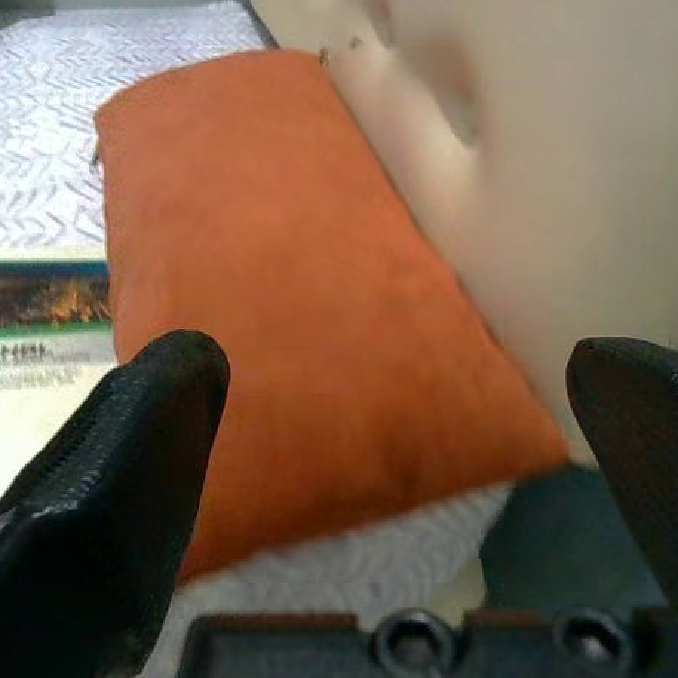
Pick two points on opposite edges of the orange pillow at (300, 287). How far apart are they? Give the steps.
Physical size ≈ 20.5 cm
Endpoints: (114, 344), (432, 248)
Size in pixels = √((432 - 114)² + (344 - 248)²) = 332 px
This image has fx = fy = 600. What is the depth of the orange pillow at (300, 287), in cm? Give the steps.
Depth = focal length · physical size / size in pixels = 600 · 20.5 / 332 = 37.0 cm
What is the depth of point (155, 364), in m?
0.082
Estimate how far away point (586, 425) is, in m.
0.103
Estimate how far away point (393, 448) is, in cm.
30.3
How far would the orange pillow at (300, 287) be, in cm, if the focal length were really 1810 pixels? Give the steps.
Depth = focal length · physical size / size in pixels = 1810 · 20.5 / 332 = 111.8 cm
